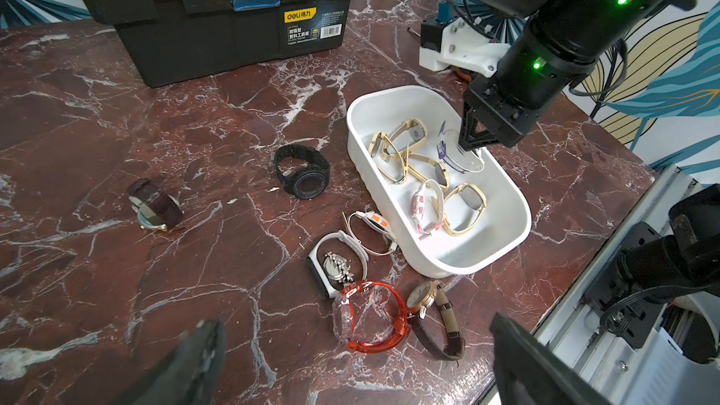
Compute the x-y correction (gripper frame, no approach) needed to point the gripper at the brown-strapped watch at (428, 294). 73 mm to the right, 145 mm down
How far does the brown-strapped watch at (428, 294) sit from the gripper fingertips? 213 mm
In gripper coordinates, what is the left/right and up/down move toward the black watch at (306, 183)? 60 mm to the left, 73 mm down
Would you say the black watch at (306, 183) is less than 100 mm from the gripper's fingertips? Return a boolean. False
